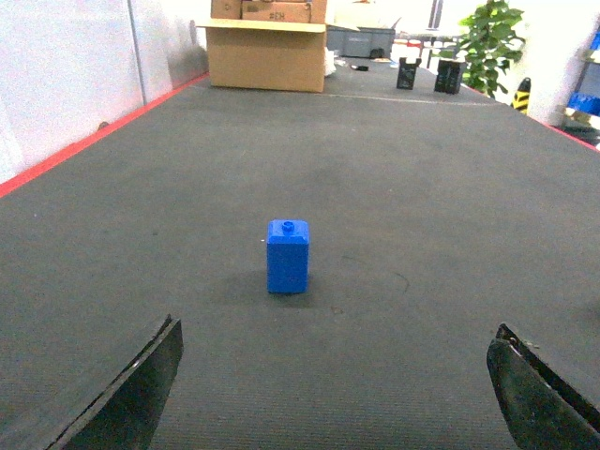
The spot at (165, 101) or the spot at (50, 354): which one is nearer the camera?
spot at (50, 354)
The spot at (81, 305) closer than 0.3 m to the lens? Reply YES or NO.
NO.
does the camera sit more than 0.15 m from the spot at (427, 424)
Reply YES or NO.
YES.
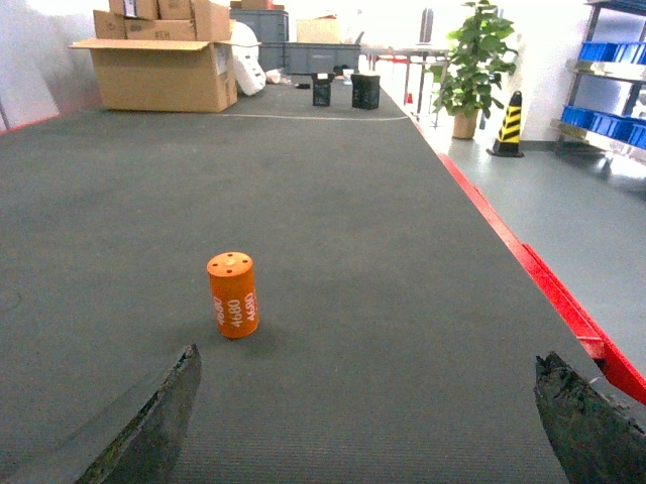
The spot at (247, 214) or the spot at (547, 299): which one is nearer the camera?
spot at (547, 299)
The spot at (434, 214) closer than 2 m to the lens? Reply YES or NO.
YES.
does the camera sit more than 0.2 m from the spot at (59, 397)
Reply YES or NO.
YES.
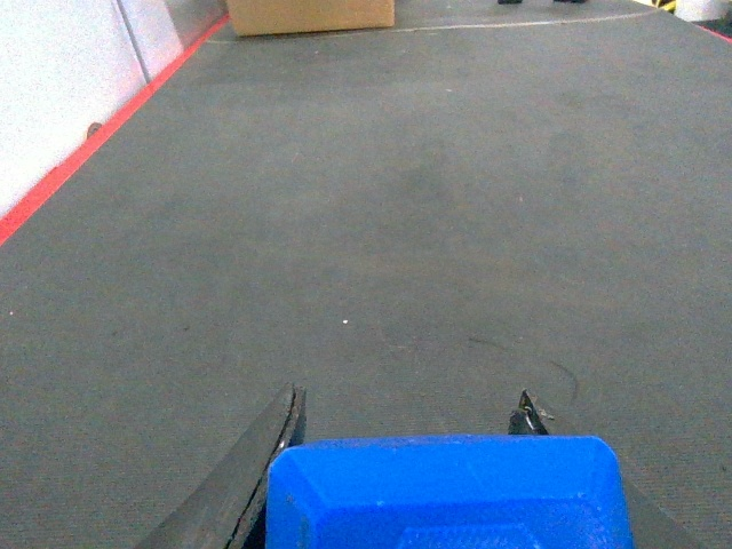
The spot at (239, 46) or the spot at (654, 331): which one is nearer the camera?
spot at (654, 331)
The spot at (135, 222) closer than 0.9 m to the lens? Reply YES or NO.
YES.
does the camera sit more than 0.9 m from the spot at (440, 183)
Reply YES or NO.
NO.
